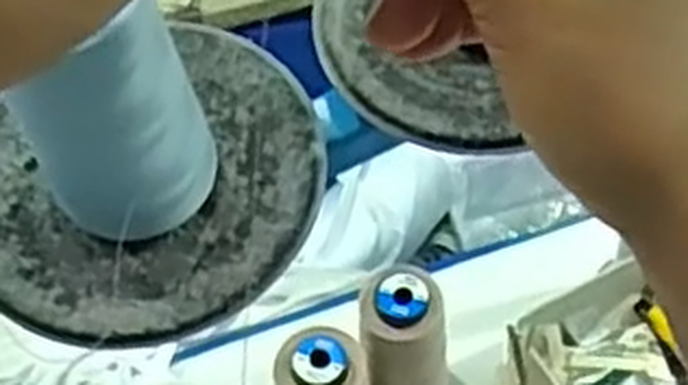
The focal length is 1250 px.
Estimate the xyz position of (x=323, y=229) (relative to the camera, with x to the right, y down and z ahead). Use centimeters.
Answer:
(-1.4, 2.5, 86.1)

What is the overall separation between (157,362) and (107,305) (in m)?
0.33

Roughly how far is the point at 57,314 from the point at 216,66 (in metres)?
0.10

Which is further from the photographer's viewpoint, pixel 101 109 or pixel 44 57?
pixel 101 109

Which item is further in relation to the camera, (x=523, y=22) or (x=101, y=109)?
(x=101, y=109)

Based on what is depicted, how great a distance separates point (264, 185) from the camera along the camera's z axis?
1.349ft

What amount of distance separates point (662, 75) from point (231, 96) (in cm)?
21.6

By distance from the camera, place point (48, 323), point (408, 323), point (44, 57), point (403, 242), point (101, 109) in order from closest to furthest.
point (44, 57)
point (101, 109)
point (48, 323)
point (408, 323)
point (403, 242)

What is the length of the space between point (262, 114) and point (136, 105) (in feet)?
0.27

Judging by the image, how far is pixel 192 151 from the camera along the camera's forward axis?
1.270 ft

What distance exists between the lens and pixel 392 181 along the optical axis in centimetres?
86.2

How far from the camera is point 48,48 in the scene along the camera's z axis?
0.24m

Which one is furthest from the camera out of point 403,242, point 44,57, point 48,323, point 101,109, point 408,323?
point 403,242

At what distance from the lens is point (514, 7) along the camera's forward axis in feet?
0.82

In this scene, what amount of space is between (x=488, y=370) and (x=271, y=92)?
1.068 feet

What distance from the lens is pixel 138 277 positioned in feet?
1.31

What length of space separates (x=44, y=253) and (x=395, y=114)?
123mm

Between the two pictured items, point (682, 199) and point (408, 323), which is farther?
point (408, 323)

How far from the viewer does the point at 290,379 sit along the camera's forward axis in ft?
1.94

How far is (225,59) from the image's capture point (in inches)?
17.27

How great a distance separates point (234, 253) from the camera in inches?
15.81

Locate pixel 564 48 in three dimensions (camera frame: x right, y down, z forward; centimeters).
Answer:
(4.4, -2.8, 24.5)

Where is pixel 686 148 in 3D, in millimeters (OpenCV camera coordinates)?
(67, -9, 240)
